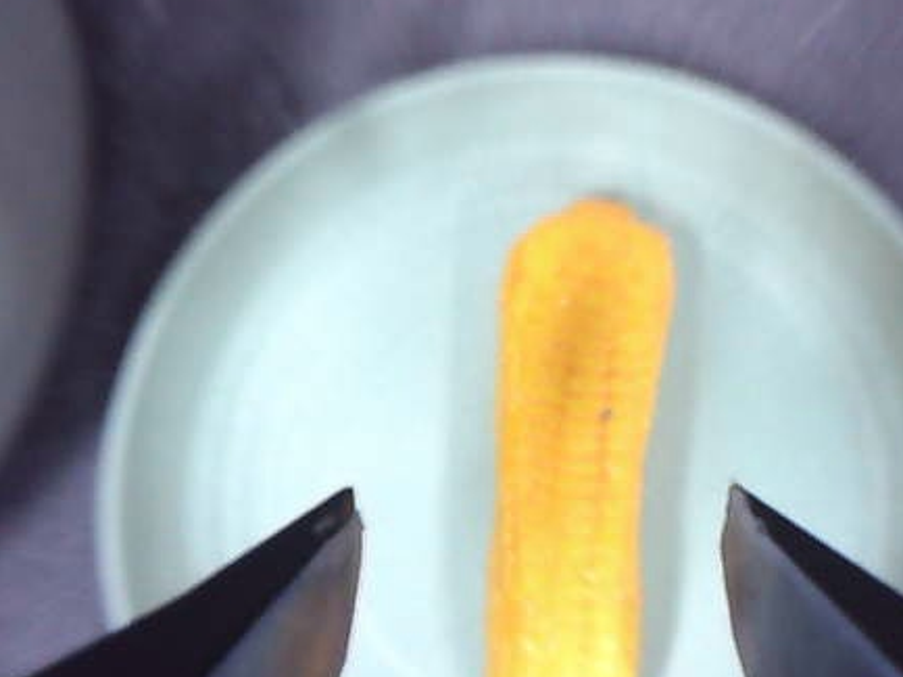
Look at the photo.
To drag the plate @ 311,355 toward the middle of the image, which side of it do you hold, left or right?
right

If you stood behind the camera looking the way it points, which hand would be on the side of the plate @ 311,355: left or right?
left

